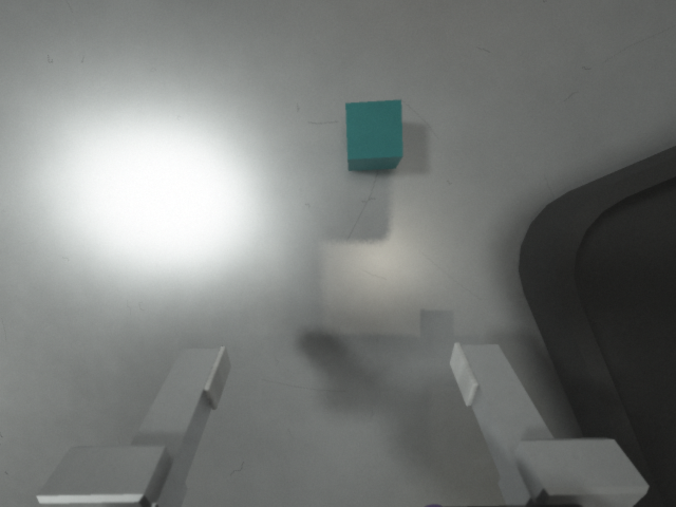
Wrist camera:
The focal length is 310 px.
- Along the tool's pointing axis, how far past the tip is the cube?
(A) 6 in (B) 5 in (C) 2 in (D) 3 in
- C
- Along the tool's pointing axis, how far past the tip is pixel column 36, row 156?
(A) 6 in (B) 10 in (C) 3 in (D) 16 in
- C
- In which direction and by how much should the end effector translate sideways to align with pixel column 650, row 363?
(A) 6 in left (B) 6 in right
- B
- the depth at pixel column 360, row 420? Give it in inches. A rough figure will do.
- 6 in
- I need to center on the cube. Shift left or right?
(A) right (B) left
- A
- In the wrist view, how should the gripper be shifted to sit in line with pixel column 360, row 420?
(A) 0 in right, then 3 in down (B) 0 in right, then 3 in up
- A
